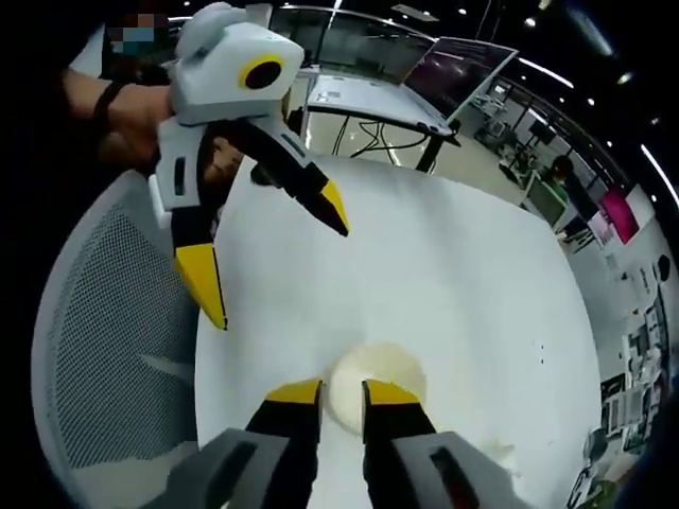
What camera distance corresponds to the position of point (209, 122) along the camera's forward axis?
0.331 feet

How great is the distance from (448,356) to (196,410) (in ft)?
1.074

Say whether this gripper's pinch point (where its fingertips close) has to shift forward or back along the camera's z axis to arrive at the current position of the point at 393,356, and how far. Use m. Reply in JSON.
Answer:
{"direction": "forward", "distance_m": 0.022}

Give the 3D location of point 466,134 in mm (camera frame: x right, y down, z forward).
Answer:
(2516, -2768, 3328)

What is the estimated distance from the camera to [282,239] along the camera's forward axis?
312 millimetres

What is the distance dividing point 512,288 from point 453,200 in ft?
0.830

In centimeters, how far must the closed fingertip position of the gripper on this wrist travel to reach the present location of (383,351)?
3.1

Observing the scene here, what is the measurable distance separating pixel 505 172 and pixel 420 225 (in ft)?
13.556

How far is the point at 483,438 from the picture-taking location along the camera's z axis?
8.30 inches

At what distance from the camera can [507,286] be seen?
378 millimetres

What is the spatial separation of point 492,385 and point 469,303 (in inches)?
5.75

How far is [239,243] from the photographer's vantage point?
292 millimetres

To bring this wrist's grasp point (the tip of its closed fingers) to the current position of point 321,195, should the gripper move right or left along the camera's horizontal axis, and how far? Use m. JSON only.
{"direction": "left", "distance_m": 0.027}

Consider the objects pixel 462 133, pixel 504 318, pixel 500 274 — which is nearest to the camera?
pixel 504 318

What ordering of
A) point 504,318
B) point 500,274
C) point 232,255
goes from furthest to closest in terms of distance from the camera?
point 500,274 > point 504,318 > point 232,255

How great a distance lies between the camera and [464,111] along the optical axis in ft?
9.640

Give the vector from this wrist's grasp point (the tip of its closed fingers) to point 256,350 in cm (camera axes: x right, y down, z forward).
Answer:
(-10.6, 3.3, 9.9)

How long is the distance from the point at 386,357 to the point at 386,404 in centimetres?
7.1

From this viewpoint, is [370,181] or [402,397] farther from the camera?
[370,181]

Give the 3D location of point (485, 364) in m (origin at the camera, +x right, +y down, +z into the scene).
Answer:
(0.228, 0.146, 0.277)

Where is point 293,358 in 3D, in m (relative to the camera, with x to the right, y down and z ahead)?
(-0.053, 0.097, 0.232)

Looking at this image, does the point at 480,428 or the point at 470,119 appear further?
the point at 470,119

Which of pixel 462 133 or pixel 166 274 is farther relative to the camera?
pixel 462 133

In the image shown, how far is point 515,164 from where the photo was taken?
9.831 ft

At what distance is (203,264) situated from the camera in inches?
4.08

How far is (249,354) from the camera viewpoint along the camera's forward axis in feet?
0.731

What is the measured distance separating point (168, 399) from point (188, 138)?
0.276m
